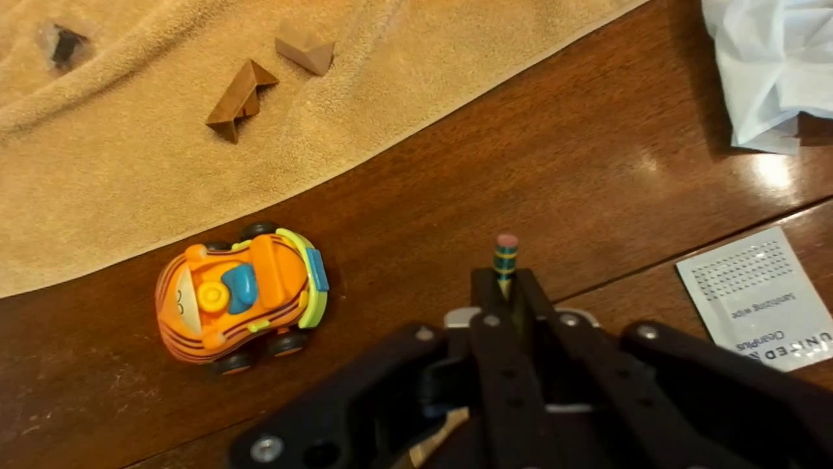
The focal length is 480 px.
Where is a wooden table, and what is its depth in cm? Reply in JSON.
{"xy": [403, 215], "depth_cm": 35.5}
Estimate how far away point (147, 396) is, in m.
0.375
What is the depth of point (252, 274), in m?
0.308
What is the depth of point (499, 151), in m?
0.345
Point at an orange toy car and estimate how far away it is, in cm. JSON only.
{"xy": [241, 296], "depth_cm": 30.5}
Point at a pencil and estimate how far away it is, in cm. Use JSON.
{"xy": [505, 258], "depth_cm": 16.4}
